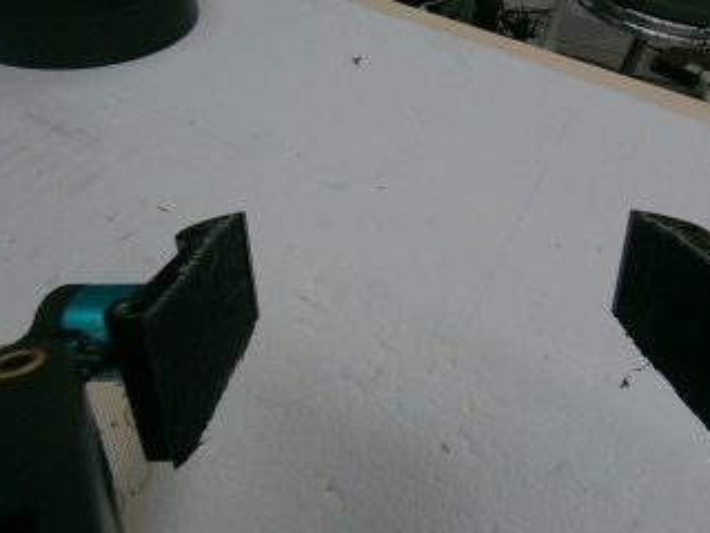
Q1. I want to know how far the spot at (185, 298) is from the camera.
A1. Approximately 0.082 m.

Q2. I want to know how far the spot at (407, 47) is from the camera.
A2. Approximately 0.347 m.

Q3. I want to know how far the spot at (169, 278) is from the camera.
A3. Approximately 0.082 m.

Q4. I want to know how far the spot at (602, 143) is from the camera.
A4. Approximately 0.279 m.

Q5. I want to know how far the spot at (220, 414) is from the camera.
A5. Approximately 0.167 m.

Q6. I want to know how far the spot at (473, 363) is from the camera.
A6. Approximately 0.181 m.

